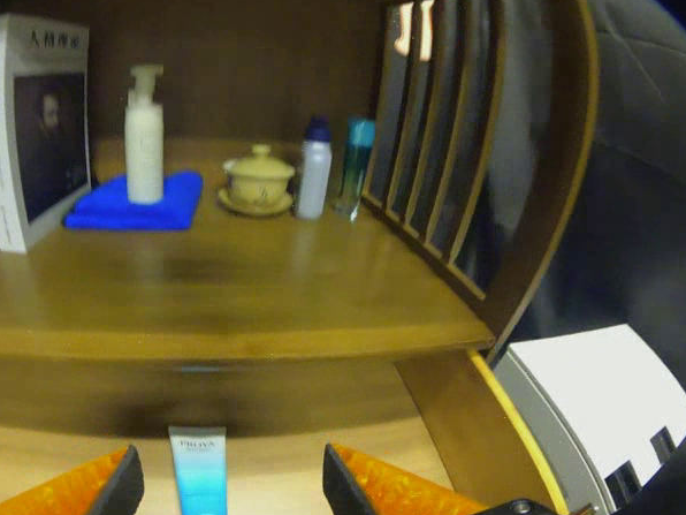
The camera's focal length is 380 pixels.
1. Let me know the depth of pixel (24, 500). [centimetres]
I'd estimate 5.8 centimetres.
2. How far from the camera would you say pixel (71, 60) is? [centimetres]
27.1 centimetres or so.
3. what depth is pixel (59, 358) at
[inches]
Pixel (59, 358) sits about 6.8 inches away.
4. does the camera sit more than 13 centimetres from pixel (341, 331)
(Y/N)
Y
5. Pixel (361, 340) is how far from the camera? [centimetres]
Around 26.0 centimetres.
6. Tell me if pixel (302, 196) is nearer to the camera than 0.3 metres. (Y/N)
N
